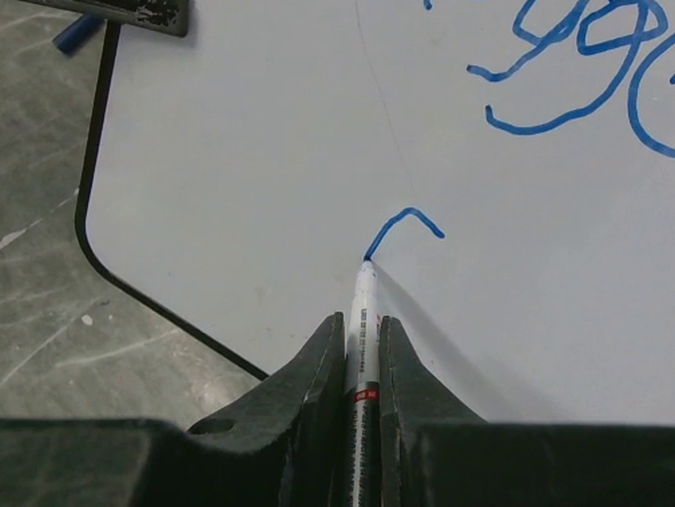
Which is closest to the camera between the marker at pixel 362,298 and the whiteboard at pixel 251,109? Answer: marker
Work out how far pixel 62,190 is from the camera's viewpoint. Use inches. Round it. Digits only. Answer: 15
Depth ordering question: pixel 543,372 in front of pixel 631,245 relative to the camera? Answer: No.
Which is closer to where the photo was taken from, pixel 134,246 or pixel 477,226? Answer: pixel 477,226
